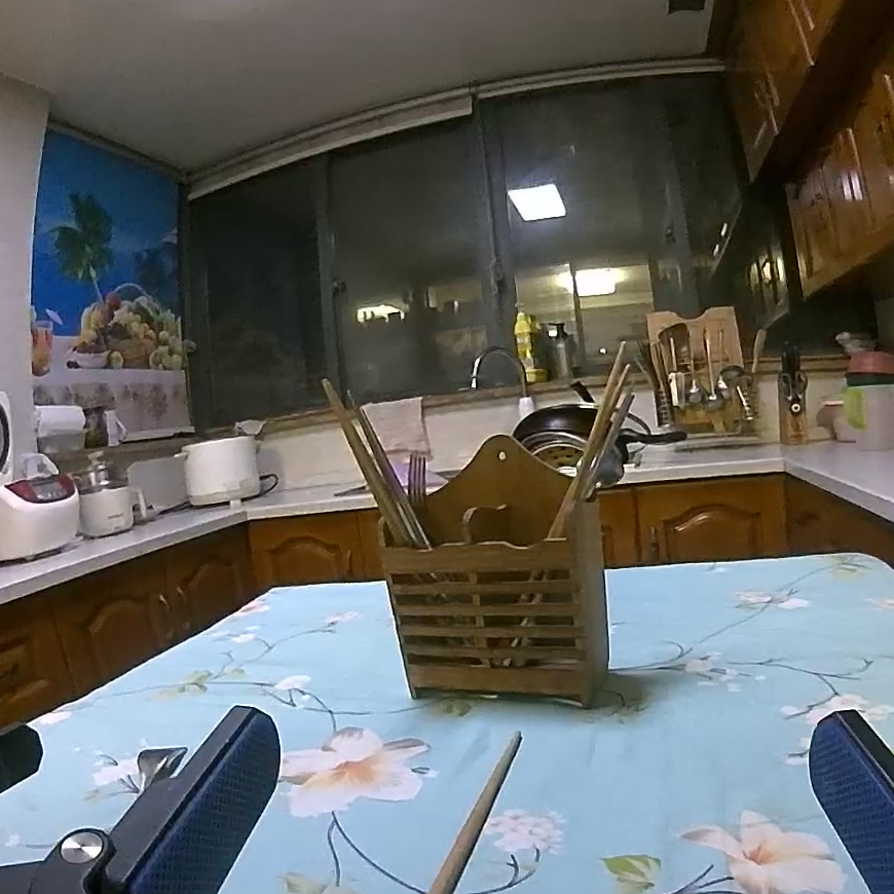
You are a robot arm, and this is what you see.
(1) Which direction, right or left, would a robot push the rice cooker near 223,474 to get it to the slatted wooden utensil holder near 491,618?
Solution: right
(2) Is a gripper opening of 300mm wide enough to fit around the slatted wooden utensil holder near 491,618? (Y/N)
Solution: Y.
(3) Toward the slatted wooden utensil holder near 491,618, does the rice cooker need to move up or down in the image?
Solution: down
